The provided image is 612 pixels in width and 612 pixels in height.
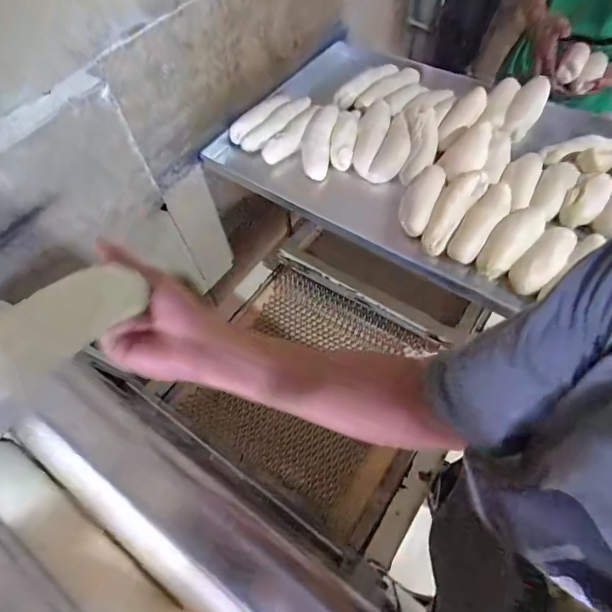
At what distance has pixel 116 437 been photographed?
16.33 inches

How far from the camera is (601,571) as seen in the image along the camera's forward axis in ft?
0.670

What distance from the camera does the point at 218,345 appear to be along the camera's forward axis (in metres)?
0.328

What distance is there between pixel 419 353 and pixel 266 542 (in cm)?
45.0

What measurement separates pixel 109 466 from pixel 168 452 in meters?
0.058

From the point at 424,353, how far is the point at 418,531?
3.064 ft

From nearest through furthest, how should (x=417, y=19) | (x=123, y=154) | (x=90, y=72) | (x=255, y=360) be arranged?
(x=255, y=360), (x=90, y=72), (x=123, y=154), (x=417, y=19)

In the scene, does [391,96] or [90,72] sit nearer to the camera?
[90,72]

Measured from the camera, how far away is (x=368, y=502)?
62.3 cm

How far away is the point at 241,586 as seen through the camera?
339 millimetres

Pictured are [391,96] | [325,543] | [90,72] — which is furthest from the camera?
[391,96]

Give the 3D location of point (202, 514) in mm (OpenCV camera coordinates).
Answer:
(-95, 192, 372)

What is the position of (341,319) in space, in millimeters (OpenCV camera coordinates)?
(68, 27, 776)

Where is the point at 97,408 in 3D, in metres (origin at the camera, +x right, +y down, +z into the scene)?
(-0.227, 0.111, 0.440)

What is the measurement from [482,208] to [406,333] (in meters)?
0.243

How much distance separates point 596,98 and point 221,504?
1.241 meters

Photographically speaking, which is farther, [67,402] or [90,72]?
[90,72]

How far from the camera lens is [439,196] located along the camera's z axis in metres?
0.619

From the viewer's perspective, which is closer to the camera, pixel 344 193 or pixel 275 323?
pixel 344 193

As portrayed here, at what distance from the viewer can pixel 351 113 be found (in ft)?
2.502

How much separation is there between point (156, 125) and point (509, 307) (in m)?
0.597

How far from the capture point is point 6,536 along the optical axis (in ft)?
1.229

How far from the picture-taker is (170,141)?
2.227 feet
